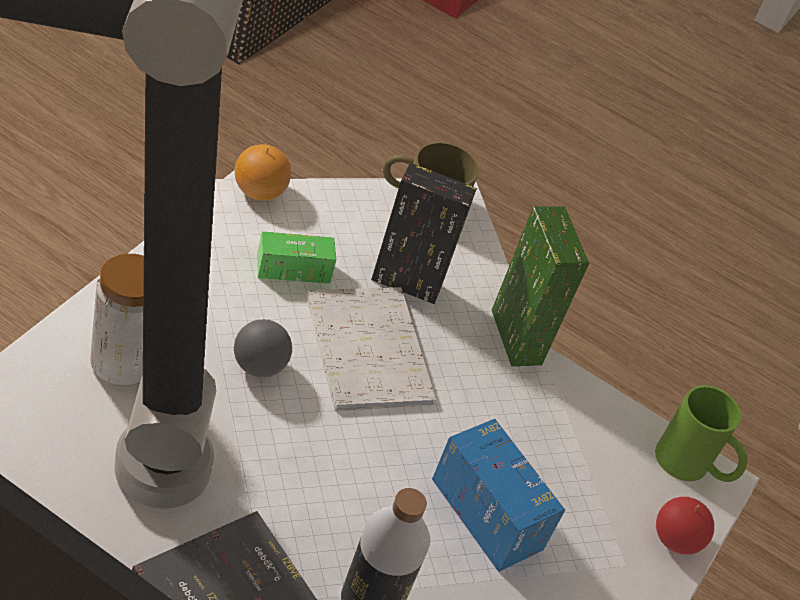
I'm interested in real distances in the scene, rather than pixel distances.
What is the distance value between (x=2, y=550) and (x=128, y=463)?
34.1 centimetres

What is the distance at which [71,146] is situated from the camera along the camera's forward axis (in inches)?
121.17

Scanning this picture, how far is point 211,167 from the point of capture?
1.122 metres

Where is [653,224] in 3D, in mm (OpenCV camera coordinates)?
(623, -186, 3345)

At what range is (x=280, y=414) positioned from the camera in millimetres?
1534

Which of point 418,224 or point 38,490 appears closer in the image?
point 38,490

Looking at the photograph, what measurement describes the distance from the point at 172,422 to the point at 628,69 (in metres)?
2.697

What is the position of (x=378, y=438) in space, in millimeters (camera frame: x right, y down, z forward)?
(-24, 157, 1542)

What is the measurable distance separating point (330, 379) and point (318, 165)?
1.702 meters

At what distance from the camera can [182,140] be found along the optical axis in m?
1.079

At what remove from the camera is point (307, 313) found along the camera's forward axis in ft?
5.401

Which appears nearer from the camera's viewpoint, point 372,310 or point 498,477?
point 498,477

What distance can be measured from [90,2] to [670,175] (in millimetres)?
2640

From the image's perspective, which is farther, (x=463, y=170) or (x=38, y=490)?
(x=463, y=170)

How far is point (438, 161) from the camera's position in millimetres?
1820

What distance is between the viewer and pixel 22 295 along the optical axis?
275.6 cm

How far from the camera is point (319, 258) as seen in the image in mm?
1652
